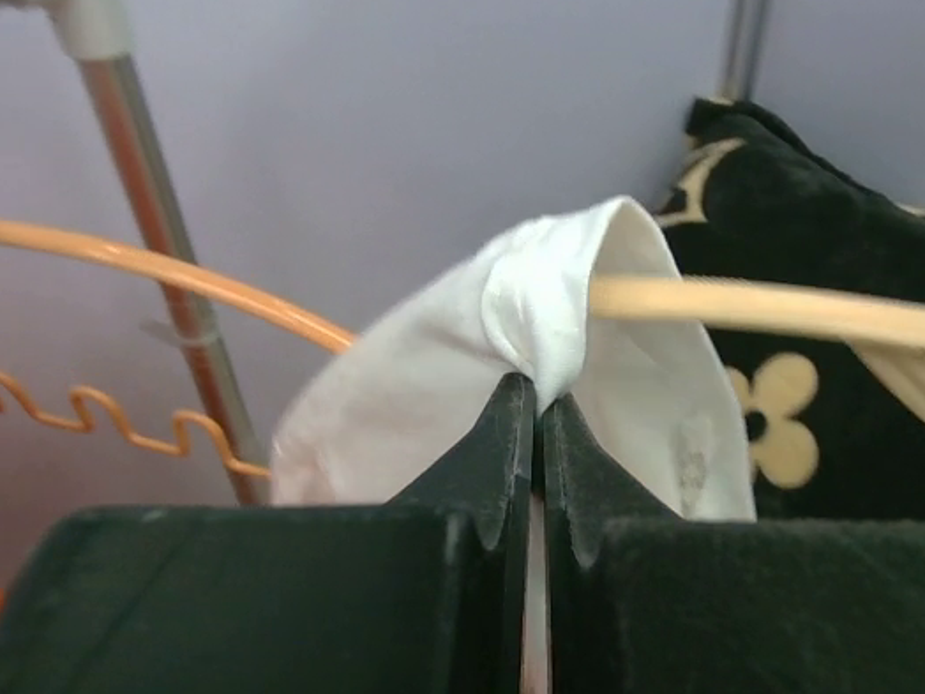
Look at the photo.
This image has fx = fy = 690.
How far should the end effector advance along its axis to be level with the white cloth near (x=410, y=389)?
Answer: About 0.8 cm
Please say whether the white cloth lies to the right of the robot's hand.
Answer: No
